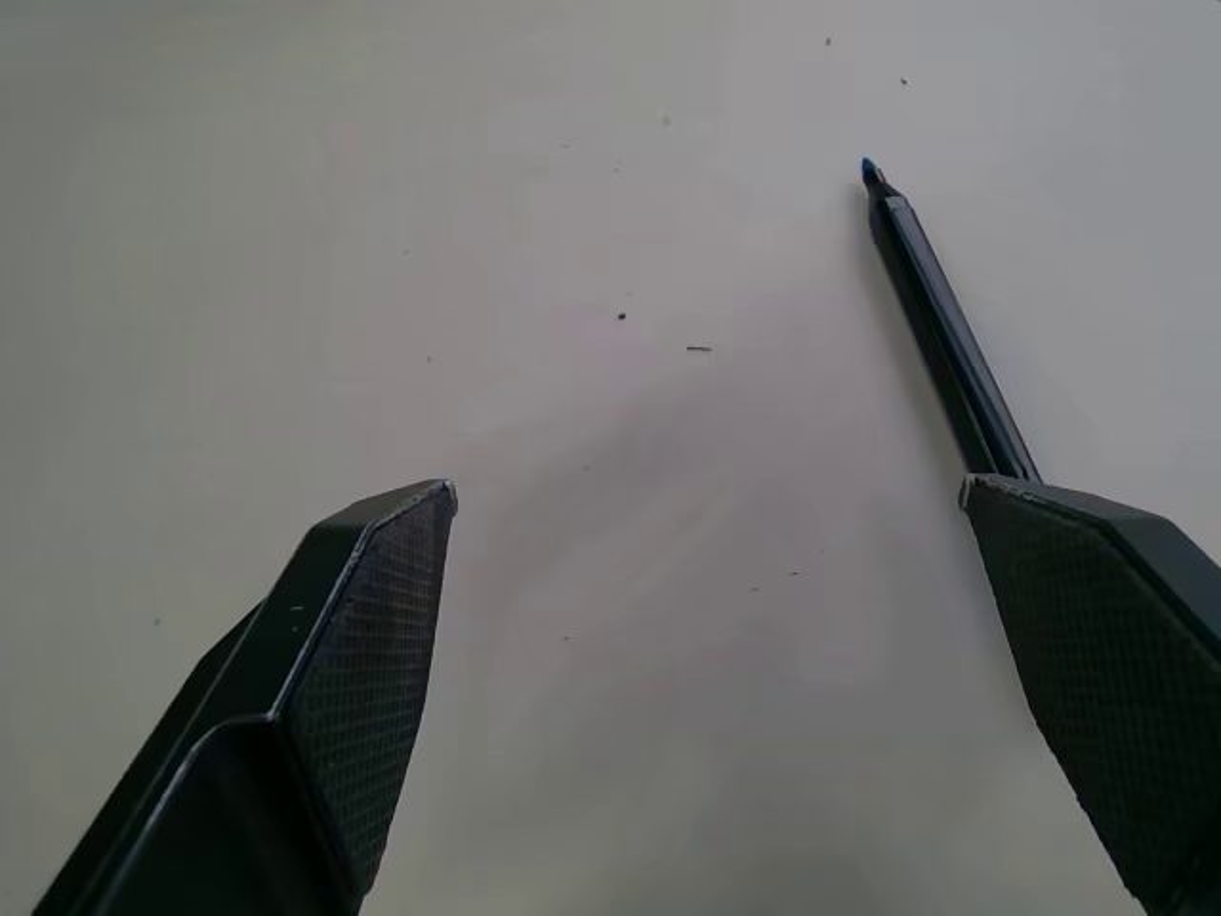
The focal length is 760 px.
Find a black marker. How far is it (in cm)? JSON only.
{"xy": [985, 430], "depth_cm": 15.0}
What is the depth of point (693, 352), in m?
0.177
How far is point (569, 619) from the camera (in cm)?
13.6
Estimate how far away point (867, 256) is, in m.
0.188
